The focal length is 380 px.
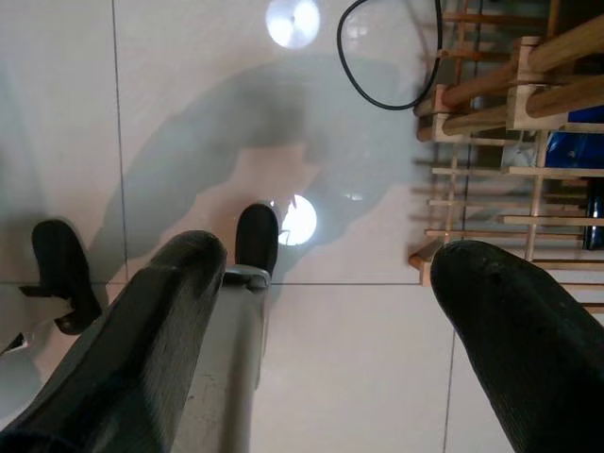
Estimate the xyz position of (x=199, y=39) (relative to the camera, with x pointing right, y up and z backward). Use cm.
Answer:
(-15.6, 28.6, -58.4)

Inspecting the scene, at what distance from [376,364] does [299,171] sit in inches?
14.77

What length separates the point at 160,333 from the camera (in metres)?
0.063

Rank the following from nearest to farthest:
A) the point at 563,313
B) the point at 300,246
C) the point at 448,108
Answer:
the point at 563,313 < the point at 448,108 < the point at 300,246

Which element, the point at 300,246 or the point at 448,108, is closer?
the point at 448,108

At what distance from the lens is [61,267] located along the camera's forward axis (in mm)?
615

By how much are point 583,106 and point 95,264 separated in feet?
2.217

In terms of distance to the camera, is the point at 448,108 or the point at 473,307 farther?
the point at 448,108

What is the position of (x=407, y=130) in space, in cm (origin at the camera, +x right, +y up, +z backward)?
(17.6, 15.4, -62.2)

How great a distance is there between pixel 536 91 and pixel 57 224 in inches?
26.75

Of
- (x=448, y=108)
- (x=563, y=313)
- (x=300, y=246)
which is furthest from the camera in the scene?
(x=300, y=246)

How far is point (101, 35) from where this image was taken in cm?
57.9

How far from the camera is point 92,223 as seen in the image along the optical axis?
0.622 meters

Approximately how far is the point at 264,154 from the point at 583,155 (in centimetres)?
42.7

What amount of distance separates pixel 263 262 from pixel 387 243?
0.214 meters

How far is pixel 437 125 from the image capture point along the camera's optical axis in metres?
0.545

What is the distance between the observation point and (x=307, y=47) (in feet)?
1.951

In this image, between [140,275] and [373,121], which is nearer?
[140,275]

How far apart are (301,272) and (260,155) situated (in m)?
0.211

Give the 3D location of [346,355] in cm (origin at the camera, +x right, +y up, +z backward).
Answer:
(8.4, -23.7, -68.5)

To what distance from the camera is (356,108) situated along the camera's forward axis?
0.611 metres

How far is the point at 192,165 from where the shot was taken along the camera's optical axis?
0.614 m

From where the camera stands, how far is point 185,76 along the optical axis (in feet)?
1.939
